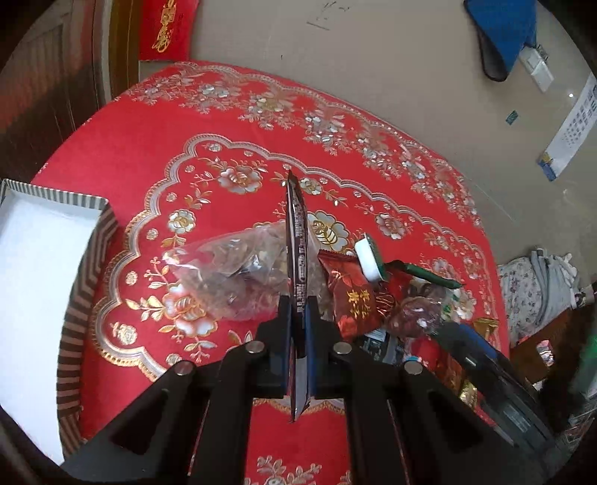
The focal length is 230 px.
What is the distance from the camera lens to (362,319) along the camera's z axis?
0.190 m

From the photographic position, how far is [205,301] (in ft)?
0.508

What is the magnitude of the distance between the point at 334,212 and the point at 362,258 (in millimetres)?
73

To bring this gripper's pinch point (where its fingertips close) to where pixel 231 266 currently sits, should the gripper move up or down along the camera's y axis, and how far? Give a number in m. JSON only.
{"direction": "up", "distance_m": 0.020}

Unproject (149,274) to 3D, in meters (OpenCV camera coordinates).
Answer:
(-0.123, 0.024, 0.163)

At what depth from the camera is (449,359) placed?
0.203 meters

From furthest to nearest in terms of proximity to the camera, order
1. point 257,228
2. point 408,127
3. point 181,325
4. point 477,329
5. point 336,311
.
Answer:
point 408,127 → point 477,329 → point 257,228 → point 336,311 → point 181,325

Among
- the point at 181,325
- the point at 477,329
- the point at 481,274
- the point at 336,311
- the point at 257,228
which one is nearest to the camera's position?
the point at 181,325

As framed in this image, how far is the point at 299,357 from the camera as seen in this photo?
10.9 cm

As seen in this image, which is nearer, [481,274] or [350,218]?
[350,218]

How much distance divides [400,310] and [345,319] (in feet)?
0.179

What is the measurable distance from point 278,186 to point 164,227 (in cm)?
13.2

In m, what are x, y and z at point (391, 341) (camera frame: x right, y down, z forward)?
(0.089, 0.089, 0.188)

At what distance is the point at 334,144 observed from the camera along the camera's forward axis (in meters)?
0.340

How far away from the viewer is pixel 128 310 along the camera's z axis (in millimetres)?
143

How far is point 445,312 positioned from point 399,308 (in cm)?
8.8

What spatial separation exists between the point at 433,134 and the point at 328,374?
2.146 ft

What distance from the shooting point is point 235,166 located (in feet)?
0.815

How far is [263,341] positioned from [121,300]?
0.467ft

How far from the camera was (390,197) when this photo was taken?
0.322 m

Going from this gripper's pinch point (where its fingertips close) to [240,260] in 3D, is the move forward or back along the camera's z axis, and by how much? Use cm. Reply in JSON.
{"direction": "forward", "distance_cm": 3.6}

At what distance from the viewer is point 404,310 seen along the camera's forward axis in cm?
18.4

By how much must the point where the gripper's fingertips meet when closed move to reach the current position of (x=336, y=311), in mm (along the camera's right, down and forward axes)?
(34, 20, 56)

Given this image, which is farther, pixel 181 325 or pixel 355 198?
pixel 355 198

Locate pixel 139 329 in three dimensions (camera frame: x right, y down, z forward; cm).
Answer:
(-12.2, 6.5, 14.0)

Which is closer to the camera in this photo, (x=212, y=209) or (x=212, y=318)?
(x=212, y=318)

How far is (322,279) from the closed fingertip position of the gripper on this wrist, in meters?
0.073
